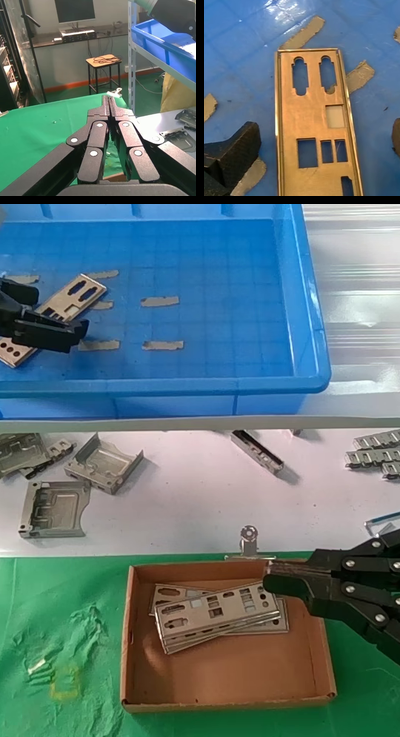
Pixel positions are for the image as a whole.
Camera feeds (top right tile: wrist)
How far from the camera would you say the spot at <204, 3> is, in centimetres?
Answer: 26 cm.
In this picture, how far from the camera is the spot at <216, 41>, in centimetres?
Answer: 24 cm.
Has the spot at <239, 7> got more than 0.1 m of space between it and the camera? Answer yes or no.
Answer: Yes.
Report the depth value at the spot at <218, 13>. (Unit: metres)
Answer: 0.25 m.
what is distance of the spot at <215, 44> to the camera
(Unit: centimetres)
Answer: 23 cm.
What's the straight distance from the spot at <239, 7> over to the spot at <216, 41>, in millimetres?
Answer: 47 mm.
